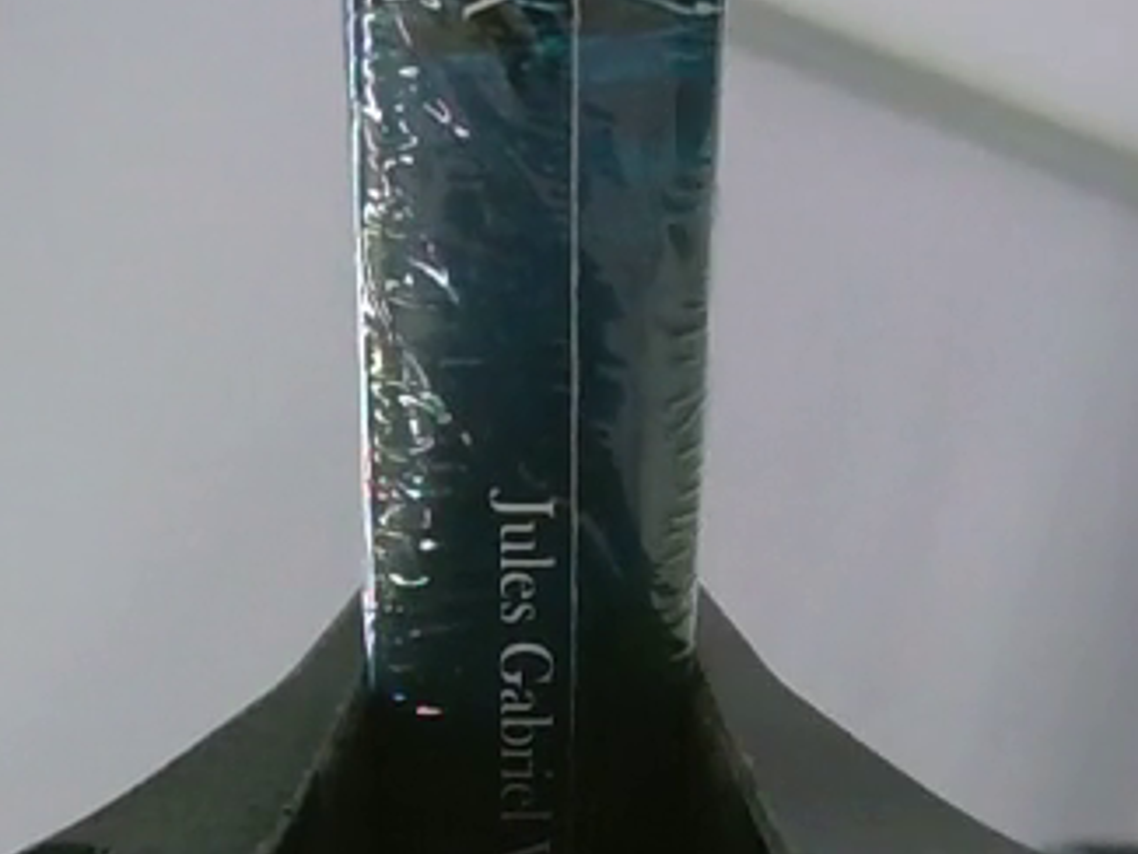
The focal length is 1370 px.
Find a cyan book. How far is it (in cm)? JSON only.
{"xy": [540, 253], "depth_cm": 9.9}
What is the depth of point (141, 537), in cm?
86.2
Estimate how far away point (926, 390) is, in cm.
97.1
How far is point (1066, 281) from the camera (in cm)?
99.9
